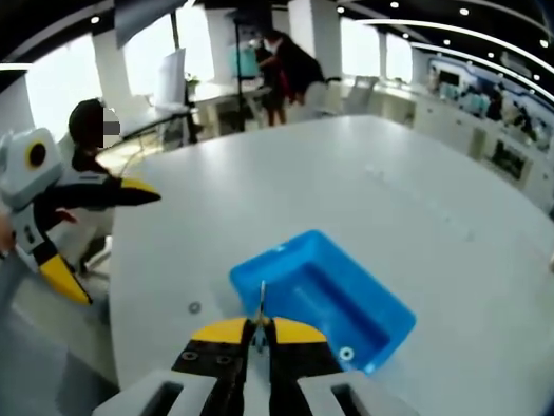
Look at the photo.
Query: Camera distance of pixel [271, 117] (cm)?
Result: The camera is 241.7 cm from pixel [271, 117].
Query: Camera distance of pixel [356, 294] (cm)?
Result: The camera is 23.7 cm from pixel [356, 294].
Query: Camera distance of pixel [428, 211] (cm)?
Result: The camera is 38.9 cm from pixel [428, 211].
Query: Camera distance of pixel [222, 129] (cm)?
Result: The camera is 267.7 cm from pixel [222, 129].
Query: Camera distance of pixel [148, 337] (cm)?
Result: The camera is 20.2 cm from pixel [148, 337].
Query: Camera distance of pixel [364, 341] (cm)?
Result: The camera is 20.4 cm from pixel [364, 341].
